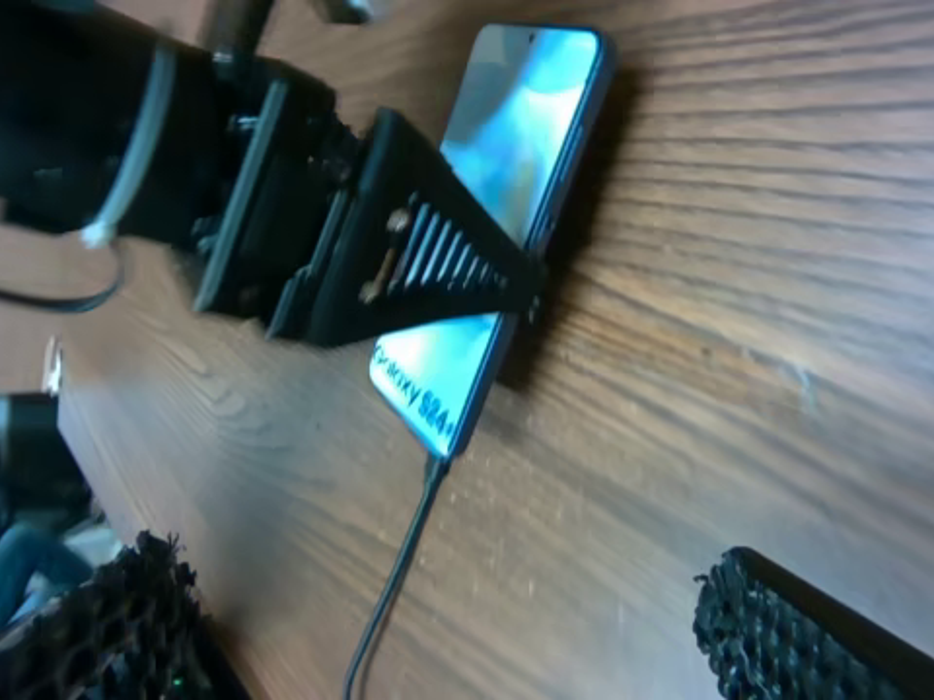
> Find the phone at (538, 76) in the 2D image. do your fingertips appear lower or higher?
The fingertips are lower in the 2D image.
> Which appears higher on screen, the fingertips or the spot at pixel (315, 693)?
In the picture, the fingertips appear higher than the spot at pixel (315, 693).
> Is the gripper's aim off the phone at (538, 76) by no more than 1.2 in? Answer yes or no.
no
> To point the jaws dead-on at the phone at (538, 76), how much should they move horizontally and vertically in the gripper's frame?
Move 1.0 in to the right and 2.6 in up.
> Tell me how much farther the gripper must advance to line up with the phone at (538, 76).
6.4 in from the fingertips.
